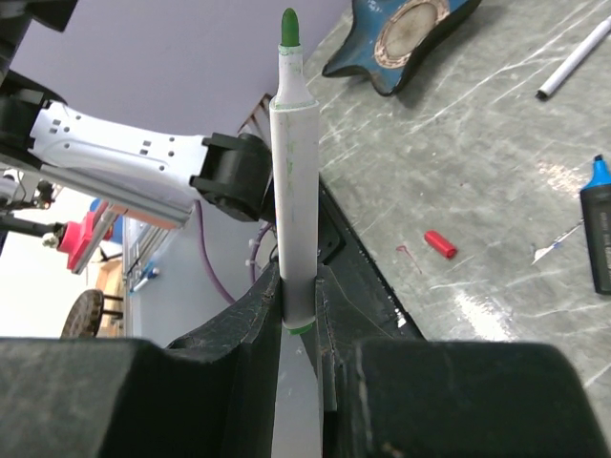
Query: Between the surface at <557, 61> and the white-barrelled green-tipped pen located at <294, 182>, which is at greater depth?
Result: surface at <557, 61>
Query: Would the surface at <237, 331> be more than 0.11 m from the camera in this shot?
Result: no
